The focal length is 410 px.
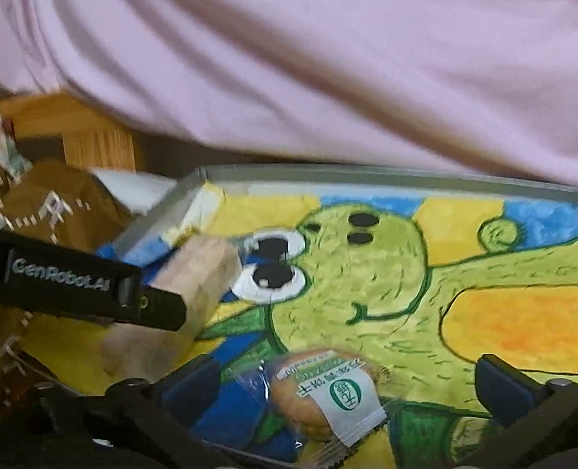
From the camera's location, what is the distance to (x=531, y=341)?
0.20 m

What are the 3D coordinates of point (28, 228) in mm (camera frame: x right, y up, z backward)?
(-238, 9, -321)

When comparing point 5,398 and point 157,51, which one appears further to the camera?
point 157,51

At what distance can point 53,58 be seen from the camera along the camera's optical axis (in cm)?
42.0

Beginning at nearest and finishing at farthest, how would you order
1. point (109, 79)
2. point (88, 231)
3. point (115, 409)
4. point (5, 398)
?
point (115, 409) < point (5, 398) < point (88, 231) < point (109, 79)

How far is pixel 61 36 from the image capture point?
0.40 m

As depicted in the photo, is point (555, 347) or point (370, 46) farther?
point (370, 46)

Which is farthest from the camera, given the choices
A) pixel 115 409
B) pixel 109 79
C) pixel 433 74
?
pixel 109 79

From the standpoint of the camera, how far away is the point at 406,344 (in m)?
0.21

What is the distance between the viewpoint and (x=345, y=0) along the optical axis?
30.0cm

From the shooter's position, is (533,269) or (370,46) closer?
(533,269)

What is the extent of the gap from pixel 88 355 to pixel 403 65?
0.29m

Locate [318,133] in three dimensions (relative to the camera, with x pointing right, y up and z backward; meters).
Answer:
(0.023, 0.083, -0.330)

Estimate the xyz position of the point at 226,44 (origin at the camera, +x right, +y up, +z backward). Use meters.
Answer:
(-0.058, 0.163, -0.329)

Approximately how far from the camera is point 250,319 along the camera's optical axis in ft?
0.82

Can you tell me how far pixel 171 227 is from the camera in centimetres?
34.2

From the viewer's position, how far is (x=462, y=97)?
0.939 feet

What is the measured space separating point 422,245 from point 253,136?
169mm

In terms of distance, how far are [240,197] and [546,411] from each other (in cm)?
33.7

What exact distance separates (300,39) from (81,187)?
23.5 cm

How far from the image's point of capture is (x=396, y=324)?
0.23 metres

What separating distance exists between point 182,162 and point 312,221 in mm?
170

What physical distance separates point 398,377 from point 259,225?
0.608 ft
